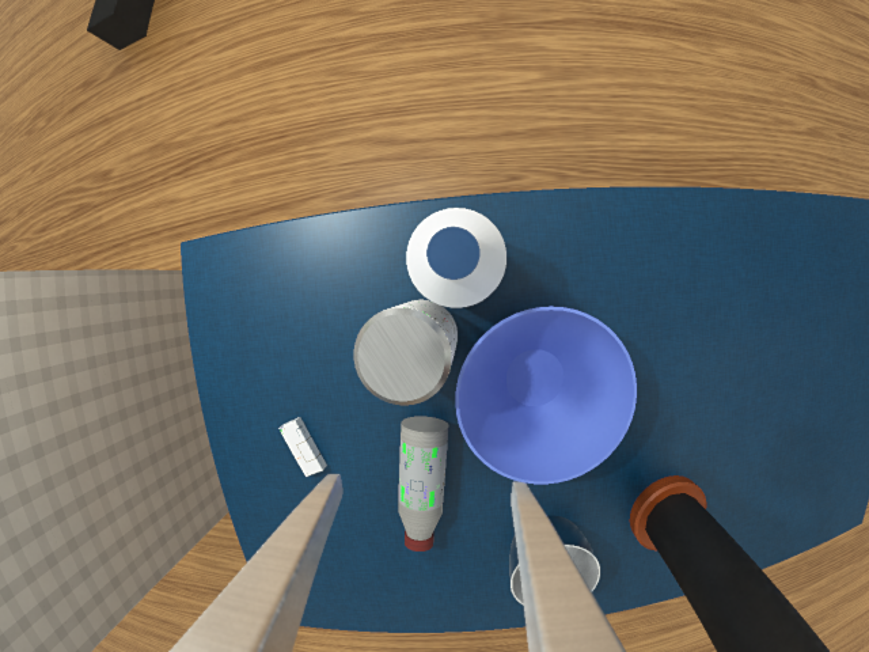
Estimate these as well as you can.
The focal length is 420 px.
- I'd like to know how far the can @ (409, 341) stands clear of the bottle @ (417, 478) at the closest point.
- Approx. 5 centimetres
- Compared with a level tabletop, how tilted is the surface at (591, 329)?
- Approx. 69°
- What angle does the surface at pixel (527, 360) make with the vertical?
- Approx. 89°
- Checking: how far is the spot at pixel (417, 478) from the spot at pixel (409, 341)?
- Approx. 16 centimetres
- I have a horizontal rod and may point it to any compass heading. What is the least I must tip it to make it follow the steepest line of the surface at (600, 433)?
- Approx. 67°
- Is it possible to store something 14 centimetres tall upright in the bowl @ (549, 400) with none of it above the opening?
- No
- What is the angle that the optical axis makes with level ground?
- Approx. 82°
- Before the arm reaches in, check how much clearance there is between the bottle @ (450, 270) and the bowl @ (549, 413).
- Approx. 2 centimetres
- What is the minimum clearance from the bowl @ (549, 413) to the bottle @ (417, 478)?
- Approx. 4 centimetres
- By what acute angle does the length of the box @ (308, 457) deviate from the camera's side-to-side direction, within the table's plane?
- Approx. 64°
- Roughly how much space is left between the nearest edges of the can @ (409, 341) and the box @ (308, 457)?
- Approx. 12 centimetres
